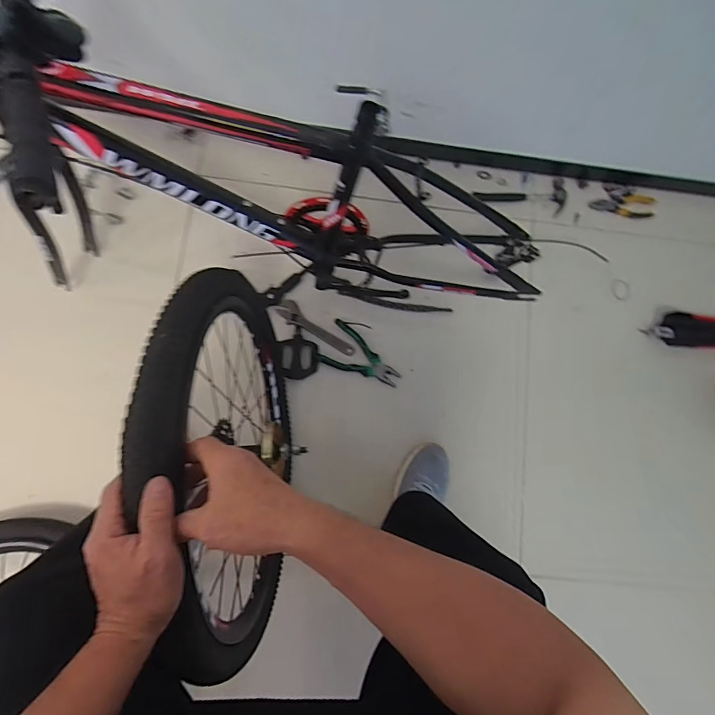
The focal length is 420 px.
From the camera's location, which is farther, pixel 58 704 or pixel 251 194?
pixel 251 194

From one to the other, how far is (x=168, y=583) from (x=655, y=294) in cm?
97.1

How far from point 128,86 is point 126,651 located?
23.23 inches

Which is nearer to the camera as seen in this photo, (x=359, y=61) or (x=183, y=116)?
(x=183, y=116)

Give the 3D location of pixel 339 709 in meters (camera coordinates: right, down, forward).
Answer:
(-0.018, 0.352, 0.417)

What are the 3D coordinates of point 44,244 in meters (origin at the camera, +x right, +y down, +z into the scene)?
(-0.530, -0.191, 0.704)

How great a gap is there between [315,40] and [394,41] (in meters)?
0.16

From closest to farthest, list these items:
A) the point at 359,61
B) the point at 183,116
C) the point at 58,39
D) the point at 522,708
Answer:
the point at 522,708, the point at 58,39, the point at 183,116, the point at 359,61

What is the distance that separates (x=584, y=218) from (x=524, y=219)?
130 mm

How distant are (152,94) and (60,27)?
133 millimetres

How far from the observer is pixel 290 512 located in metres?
0.33

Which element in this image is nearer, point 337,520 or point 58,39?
point 337,520

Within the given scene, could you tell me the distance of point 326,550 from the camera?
0.32m

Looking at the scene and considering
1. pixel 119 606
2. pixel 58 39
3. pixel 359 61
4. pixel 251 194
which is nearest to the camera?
pixel 119 606

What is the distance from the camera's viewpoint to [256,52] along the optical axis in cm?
84.6

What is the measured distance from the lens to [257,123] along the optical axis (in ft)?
1.80

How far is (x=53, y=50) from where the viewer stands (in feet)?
1.26

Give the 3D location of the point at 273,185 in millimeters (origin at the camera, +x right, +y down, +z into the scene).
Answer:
(-192, -390, 946)

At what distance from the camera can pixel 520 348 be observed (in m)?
0.92

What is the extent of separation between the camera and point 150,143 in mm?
877

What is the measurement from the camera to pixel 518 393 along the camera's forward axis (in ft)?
2.97

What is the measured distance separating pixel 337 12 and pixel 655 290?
828 millimetres

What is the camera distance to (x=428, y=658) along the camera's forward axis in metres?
0.30
